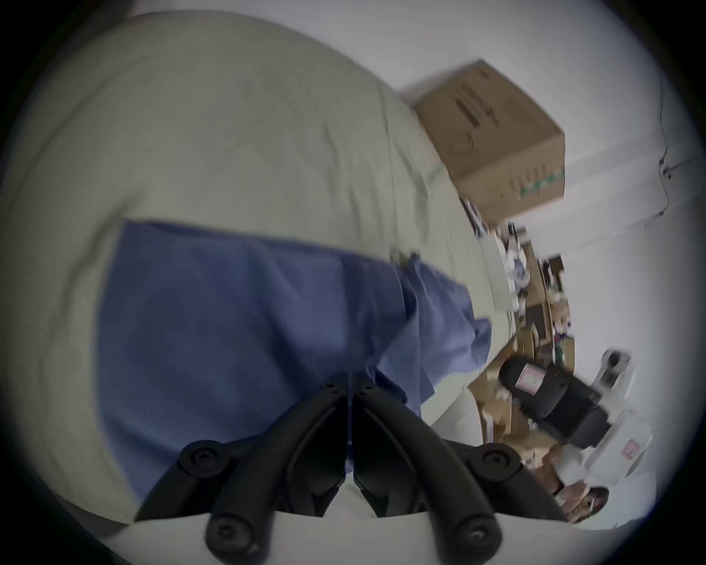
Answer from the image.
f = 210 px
<question>What's the distance to point 240,375 from the camera position?</question>
<answer>about 110mm</answer>
<question>Range to point 249,417?</question>
<answer>about 104mm</answer>
<question>Quick one: point 339,253 nearer the lens than point 514,209? True or false?</question>
<answer>true</answer>
<question>From point 514,209, how far is point 240,221?</question>
<answer>about 1169mm</answer>
<question>Camera-wise, point 532,334 or point 240,221, which is closer?</question>
<answer>point 240,221</answer>
<question>Guess how far point 415,231 is from the lens.</question>
<answer>about 304mm</answer>
<question>Taking depth into account, what's the distance between point 240,375 and point 532,334?</question>
<answer>about 1817mm</answer>
